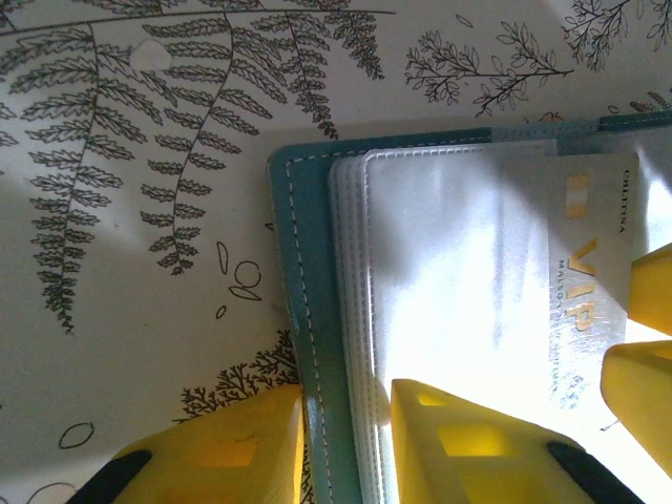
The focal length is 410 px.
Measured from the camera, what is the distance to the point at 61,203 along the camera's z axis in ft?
0.246

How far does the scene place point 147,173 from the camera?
0.080 metres

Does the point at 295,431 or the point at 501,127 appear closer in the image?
the point at 295,431

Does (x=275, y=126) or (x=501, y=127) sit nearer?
(x=275, y=126)

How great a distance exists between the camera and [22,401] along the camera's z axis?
0.075 metres

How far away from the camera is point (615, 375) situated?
9.8 cm

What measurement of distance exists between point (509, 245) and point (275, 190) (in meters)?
0.061

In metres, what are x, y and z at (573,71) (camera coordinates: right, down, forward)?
(0.071, -0.055, 0.123)

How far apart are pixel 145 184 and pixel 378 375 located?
0.065 m

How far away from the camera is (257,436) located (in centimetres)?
6.9

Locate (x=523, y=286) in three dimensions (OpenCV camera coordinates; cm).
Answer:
(4.9, 0.9, 10.8)

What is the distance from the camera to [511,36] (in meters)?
0.113

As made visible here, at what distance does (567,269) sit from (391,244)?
5.7 cm

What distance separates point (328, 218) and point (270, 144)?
0.021 meters

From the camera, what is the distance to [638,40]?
13.4 centimetres

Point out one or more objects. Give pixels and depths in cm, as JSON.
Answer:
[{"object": "card", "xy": [525, 273], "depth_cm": 10.8}]

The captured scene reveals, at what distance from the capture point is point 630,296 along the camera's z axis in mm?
129
